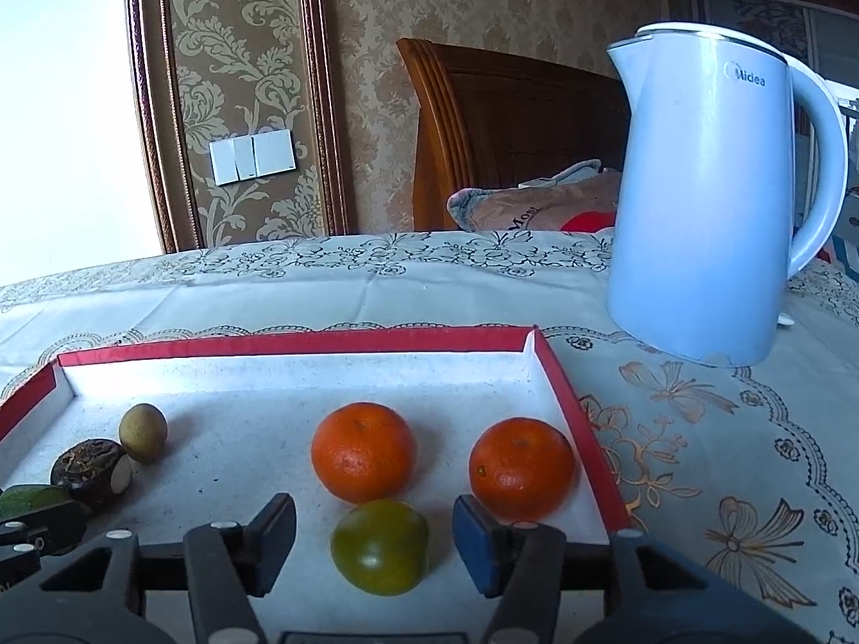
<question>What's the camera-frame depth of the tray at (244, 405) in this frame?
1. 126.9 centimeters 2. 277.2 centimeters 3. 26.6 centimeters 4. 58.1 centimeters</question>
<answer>3. 26.6 centimeters</answer>
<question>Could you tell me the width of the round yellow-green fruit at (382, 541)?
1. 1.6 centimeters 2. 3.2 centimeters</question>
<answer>2. 3.2 centimeters</answer>
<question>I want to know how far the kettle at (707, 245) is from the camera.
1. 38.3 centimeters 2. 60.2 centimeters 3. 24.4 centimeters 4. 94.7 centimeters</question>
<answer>3. 24.4 centimeters</answer>
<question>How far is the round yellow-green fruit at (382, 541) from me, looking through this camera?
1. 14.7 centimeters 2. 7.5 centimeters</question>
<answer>1. 14.7 centimeters</answer>
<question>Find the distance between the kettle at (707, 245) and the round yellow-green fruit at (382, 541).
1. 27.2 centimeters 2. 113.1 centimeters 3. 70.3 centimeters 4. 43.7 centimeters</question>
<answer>1. 27.2 centimeters</answer>
